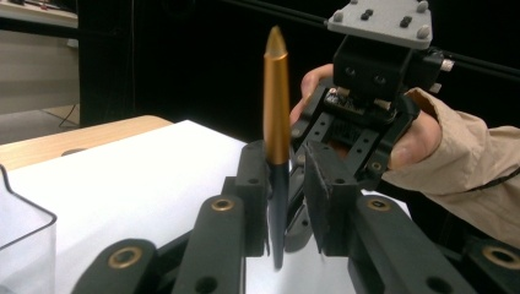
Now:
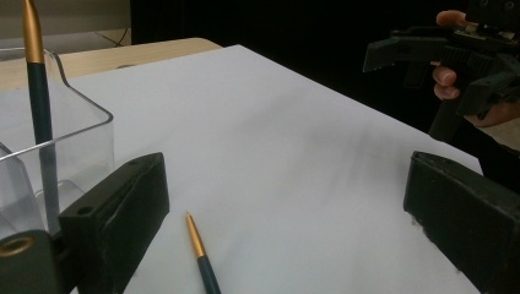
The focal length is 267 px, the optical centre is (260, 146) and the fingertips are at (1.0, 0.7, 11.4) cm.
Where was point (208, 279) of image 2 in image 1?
out of view
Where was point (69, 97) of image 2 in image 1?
[10, 202]
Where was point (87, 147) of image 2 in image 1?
[27, 251]
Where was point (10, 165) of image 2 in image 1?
out of view
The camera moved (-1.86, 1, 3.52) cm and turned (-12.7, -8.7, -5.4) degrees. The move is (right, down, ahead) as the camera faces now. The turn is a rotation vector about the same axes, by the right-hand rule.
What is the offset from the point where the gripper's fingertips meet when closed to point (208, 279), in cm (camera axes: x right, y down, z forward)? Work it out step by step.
Same point in image 1: out of view, so can't triangulate
Estimated depth ≈ 16.7 cm
Right of the camera = (x - centre x) * depth / focal length = (208 - 260) * 16.7 / 267 = -3.3 cm
Down from the camera = (y - centre y) * depth / focal length = (279 - 146) * 16.7 / 267 = 8.3 cm
Offset = (right, down, depth) - fingertips = (-3.3, 8.3, 16.7) - (1.0, 0.7, 11.4) = (-4.3, 7.6, 5.3) cm
If I closed now, would that point be between the fingertips? no
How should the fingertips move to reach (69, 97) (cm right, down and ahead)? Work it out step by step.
Same point in image 1: (10, 202)
Lens distortion: small
Corrected for the turn = (10, 202) rotated by (12.7, 8.7, 5.4) degrees = (78, 120)
Parallax in y = 120 - 97 = 23 px
Pixels from centre = 120 - 146 = -26 px
Depth = (focal length * move down - pixels from centre * move ahead) / parallax = (267 * 1 - (-26) * 3.52) / 23 = (267 - (-91.52)) / 23 = 358.52 / 23 = 15.6 cm
Right of the camera = (x - centre x) * depth / focal length = (69 - 260) * 15.6 / 267 = -11.2 cm
Down from the camera = (y - centre y) * depth / focal length = (97 - 146) * 15.6 / 267 = -2.9 cm
Offset = (right, down, depth) - fingertips = (-11.2, -2.9, 15.6) - (1.0, 0.7, 11.4) = (-12.2, -3.6, 4.2) cm
If I closed now, would that point be between the fingertips? no
